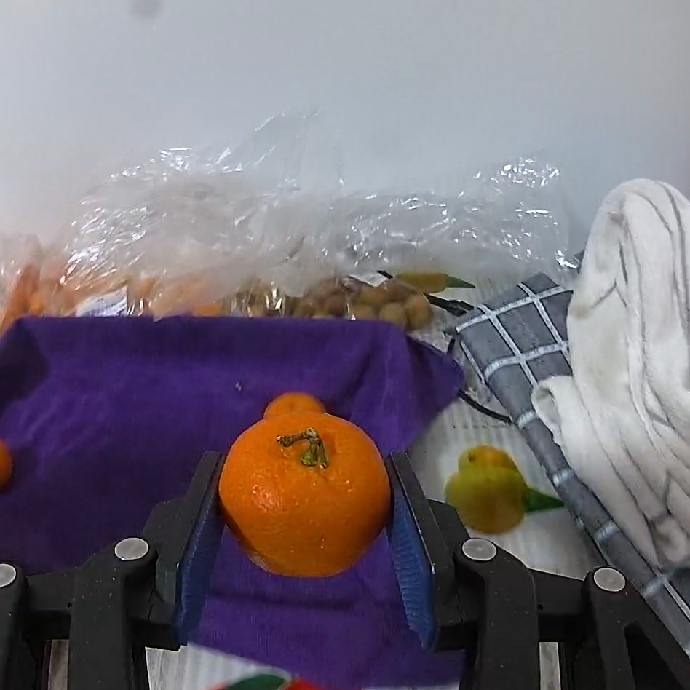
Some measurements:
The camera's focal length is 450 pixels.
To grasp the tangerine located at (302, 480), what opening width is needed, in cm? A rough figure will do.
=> 4
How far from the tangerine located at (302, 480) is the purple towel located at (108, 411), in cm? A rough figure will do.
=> 25
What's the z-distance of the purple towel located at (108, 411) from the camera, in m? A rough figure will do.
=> 0.30
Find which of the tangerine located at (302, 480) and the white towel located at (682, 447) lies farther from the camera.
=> white towel
